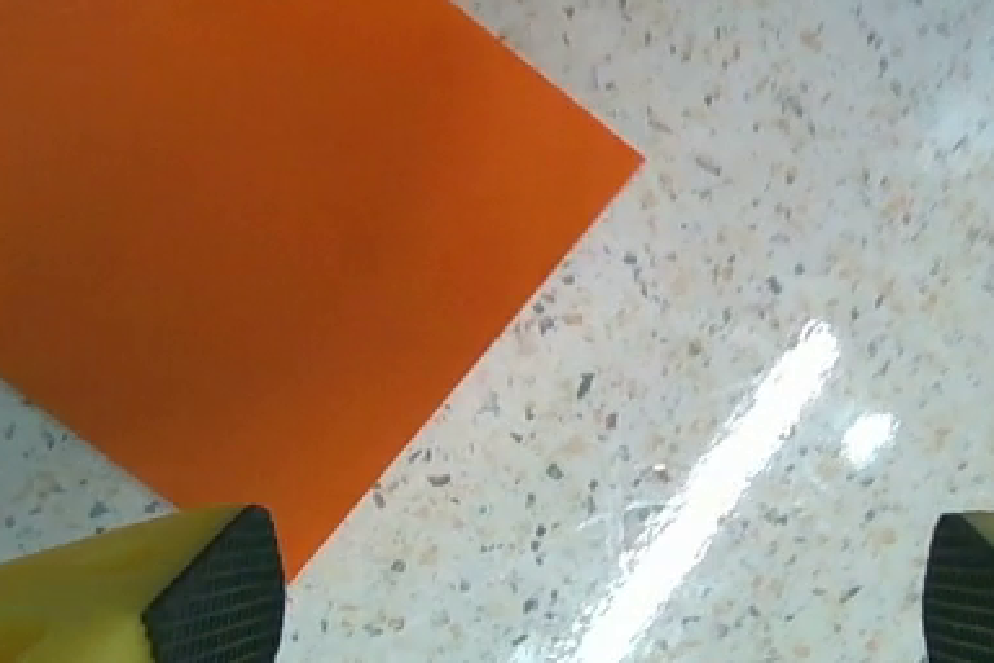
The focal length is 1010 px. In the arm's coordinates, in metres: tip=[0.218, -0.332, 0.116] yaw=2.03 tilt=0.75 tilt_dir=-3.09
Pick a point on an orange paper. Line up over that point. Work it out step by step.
Orange paper: at (187, 164)
Going straight down, the gripper lands at: (412, 474)
Error right in the image ≈ -0.045 m
Error up in the image ≈ 0.057 m
Image right, in the arm's axes = (cos(yaw), sin(yaw)) = (cos(2.03), sin(2.03)) = (-0.443, 0.896)
Image up, in the arm's axes = (-sin(yaw), cos(yaw)) = (-0.896, -0.443)
Move = error right × image right + error up × image up = -0.045 × (-0.443, 0.896) + 0.057 × (-0.896, -0.443) = (-0.031, -0.066) m
Goal = tip + move = (0.218, -0.332) + (-0.031, -0.066) = (0.187, -0.398) m
Distance to move = √((-0.031)² + (-0.066)²) = 0.073 m
Lined up before moving (within 0.02 m)? 0.073 ≥ 0.02, so no
